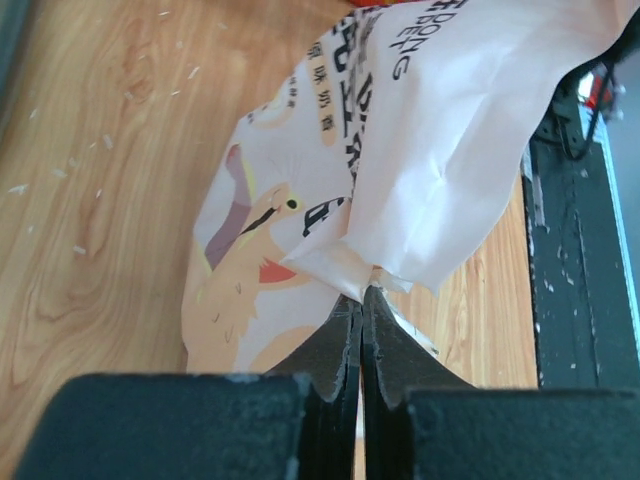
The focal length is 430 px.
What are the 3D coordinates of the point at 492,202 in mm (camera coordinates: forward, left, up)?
(134, -56, 12)

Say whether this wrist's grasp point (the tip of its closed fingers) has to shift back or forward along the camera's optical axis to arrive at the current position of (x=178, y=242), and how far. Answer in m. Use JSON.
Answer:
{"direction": "forward", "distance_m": 0.172}

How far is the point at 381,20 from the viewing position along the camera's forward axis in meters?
0.161

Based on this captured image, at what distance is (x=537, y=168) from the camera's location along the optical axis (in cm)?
43.9

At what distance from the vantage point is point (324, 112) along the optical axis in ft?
0.620

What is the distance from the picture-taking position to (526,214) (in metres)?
0.417

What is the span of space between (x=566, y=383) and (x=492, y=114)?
0.324m

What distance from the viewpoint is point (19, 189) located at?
30.6 cm

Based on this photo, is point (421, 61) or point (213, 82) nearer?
point (421, 61)

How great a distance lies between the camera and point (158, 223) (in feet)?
1.054

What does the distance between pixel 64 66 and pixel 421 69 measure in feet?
1.034

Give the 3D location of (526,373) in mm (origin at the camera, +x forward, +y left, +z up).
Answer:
(355, -179, -116)

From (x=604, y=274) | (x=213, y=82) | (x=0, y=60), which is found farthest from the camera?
(x=604, y=274)

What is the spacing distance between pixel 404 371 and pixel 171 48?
1.225 feet

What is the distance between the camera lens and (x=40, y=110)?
327mm

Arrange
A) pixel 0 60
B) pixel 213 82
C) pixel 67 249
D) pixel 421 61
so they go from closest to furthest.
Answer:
pixel 421 61 → pixel 0 60 → pixel 67 249 → pixel 213 82

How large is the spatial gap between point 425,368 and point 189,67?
1.181 ft

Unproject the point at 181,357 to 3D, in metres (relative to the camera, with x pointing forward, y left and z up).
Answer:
(0.294, 0.090, -0.077)

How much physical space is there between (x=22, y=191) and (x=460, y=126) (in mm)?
295

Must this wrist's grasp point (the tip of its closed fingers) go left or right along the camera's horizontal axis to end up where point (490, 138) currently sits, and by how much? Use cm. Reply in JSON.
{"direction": "right", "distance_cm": 4.0}

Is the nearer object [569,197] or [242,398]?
[242,398]

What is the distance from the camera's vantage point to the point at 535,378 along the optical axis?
0.356 m

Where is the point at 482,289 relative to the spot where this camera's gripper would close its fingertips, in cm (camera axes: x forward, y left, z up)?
(22.4, -13.0, -2.5)

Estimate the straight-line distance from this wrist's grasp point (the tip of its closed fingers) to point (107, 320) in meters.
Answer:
0.210

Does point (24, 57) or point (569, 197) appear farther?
point (569, 197)

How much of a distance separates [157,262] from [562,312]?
1.151 ft

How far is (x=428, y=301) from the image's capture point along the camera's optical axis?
35.5cm
